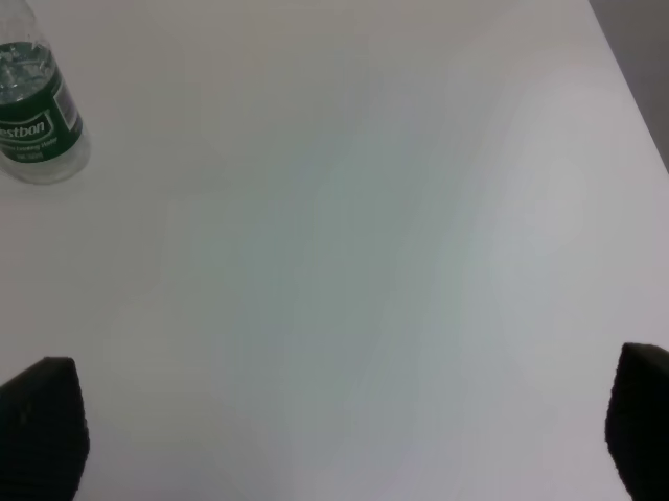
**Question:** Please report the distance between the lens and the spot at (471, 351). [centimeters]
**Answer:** 36.2 cm

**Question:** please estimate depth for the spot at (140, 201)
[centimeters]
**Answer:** 40.1 cm

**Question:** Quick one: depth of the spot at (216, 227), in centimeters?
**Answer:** 39.6 cm

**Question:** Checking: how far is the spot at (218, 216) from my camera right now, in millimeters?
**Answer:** 400 mm

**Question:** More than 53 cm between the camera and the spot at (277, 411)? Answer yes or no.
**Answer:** no

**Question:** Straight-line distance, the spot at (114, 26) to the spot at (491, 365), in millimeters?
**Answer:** 379 mm

